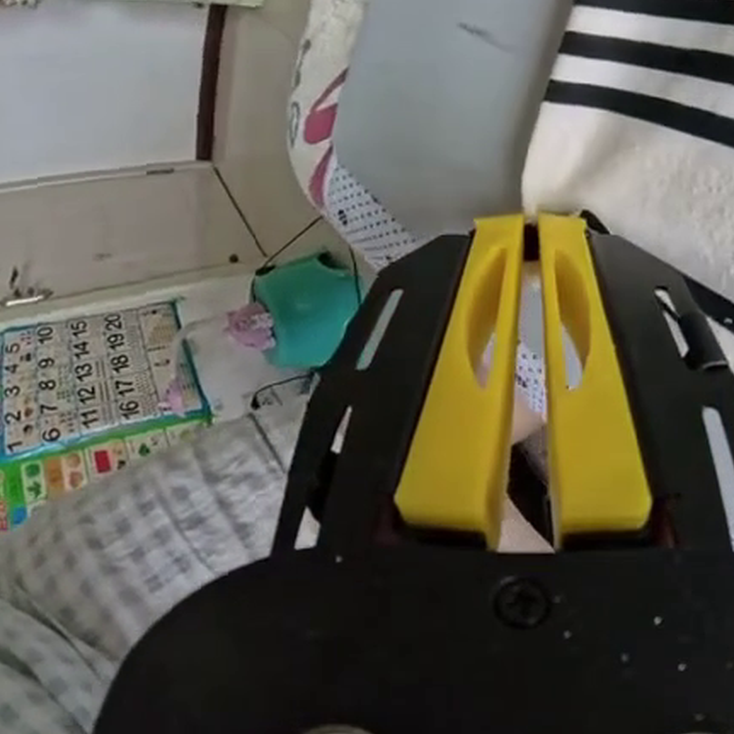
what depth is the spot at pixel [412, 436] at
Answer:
7.7cm
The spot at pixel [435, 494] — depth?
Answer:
7.0cm
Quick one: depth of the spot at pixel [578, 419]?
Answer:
7.0cm
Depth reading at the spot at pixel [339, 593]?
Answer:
5.8cm
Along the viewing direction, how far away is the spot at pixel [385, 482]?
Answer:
7.2cm
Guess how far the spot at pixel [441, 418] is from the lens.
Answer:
7.7cm
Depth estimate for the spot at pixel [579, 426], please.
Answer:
6.9cm
